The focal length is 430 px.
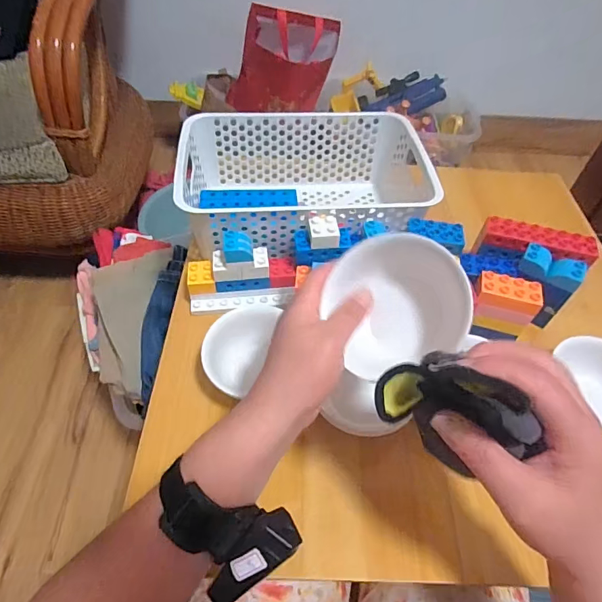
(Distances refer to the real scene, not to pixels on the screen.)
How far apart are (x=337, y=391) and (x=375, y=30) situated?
164.8 cm

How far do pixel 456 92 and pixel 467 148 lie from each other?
17.19 inches

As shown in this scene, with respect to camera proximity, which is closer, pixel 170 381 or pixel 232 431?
pixel 232 431

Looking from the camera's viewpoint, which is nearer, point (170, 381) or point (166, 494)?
point (166, 494)

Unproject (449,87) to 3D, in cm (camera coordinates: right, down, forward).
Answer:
(57.0, -81.9, 164.2)

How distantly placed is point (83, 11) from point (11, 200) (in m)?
0.401

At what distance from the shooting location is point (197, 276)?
499mm

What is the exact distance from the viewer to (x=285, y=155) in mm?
633

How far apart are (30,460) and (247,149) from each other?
0.759 meters

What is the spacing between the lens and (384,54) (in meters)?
1.651

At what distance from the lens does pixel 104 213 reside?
962mm

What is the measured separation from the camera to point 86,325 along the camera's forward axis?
0.760 metres

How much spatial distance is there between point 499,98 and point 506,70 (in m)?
0.091

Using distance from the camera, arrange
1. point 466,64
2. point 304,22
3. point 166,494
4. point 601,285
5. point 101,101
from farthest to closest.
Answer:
point 466,64, point 304,22, point 101,101, point 601,285, point 166,494

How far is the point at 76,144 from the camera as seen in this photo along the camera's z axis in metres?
0.880

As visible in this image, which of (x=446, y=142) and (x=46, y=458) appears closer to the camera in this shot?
(x=46, y=458)

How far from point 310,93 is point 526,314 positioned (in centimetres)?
97.0

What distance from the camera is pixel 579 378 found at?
440 millimetres

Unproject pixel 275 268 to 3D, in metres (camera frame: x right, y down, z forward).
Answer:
(-0.030, -0.039, 0.507)

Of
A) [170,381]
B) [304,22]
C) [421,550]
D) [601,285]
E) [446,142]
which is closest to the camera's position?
[421,550]

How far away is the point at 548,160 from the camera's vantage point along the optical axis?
160.8 centimetres

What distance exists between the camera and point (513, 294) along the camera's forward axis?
1.492 feet

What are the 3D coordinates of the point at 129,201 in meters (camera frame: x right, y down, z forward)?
(-0.418, -0.241, 1.042)
